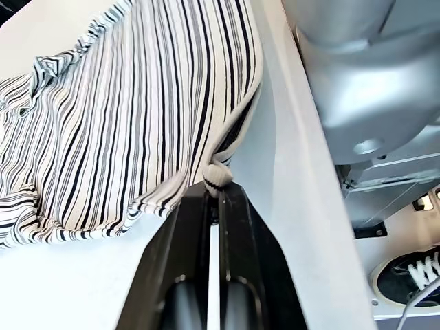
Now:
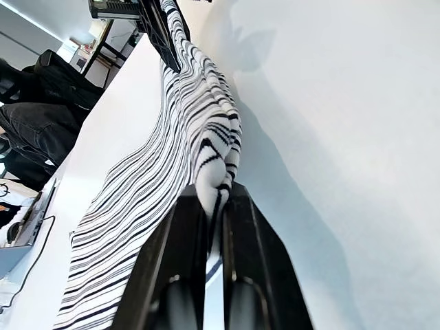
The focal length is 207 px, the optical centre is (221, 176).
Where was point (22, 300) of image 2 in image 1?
out of view
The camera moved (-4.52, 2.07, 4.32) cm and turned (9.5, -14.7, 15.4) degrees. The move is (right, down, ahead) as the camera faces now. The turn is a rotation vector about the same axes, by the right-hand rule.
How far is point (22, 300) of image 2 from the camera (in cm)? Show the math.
Match in image 1: out of view, so can't triangulate
Depth ~ 42.2 cm
